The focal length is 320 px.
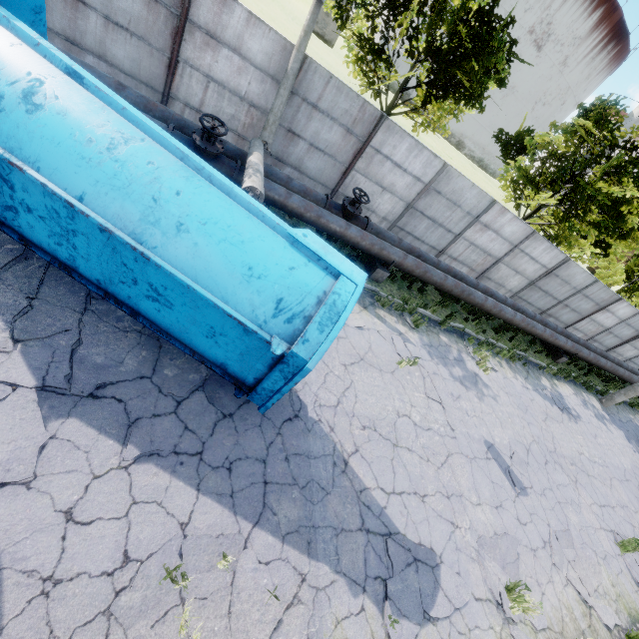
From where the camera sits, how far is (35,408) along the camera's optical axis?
397 centimetres

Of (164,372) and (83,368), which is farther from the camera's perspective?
(164,372)

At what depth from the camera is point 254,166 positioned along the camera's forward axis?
7535 mm

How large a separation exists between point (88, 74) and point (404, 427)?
8187 millimetres

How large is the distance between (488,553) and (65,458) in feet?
25.2

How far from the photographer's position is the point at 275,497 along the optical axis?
4.92m

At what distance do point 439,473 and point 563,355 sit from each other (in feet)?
44.3

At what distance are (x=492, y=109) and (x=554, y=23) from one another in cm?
1431

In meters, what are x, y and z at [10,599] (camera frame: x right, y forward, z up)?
(-2.94, 3.04, -2.67)

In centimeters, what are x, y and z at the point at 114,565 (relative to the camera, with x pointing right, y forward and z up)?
(-228, 355, -273)

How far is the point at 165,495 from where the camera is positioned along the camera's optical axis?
418 cm

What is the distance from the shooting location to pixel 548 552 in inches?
297

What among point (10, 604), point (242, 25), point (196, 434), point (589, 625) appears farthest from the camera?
point (242, 25)

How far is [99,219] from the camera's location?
376 cm

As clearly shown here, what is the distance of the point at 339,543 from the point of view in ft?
16.5

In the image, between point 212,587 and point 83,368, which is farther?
point 83,368

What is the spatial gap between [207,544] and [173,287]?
3314 mm

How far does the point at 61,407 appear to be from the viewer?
4.15m

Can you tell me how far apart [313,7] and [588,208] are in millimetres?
15464

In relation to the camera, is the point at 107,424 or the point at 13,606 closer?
the point at 13,606

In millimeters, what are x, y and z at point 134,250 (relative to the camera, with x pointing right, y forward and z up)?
(-2220, 3830, 832)

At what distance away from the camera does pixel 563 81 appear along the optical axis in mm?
63875

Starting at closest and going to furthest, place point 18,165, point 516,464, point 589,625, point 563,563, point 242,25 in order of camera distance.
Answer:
point 18,165
point 589,625
point 563,563
point 242,25
point 516,464
